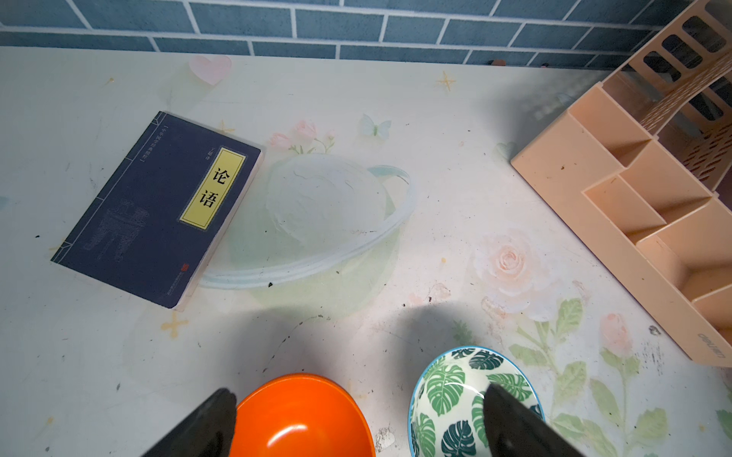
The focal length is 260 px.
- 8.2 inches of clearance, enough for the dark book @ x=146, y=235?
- Yes
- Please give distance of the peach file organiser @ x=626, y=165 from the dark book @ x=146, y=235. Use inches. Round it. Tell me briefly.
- The Euclidean distance from the peach file organiser @ x=626, y=165 to the dark book @ x=146, y=235 measures 19 inches.
